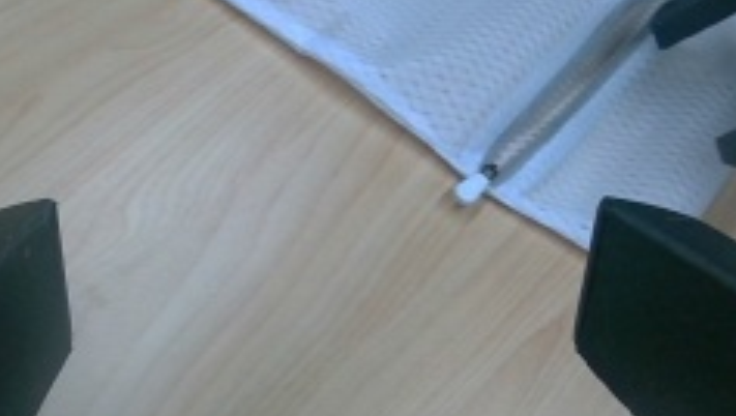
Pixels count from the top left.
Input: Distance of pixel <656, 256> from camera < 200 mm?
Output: Yes
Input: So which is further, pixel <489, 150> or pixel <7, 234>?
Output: Pixel <489, 150>
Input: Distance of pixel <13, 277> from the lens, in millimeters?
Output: 82 mm
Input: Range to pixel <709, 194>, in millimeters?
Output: 355 mm
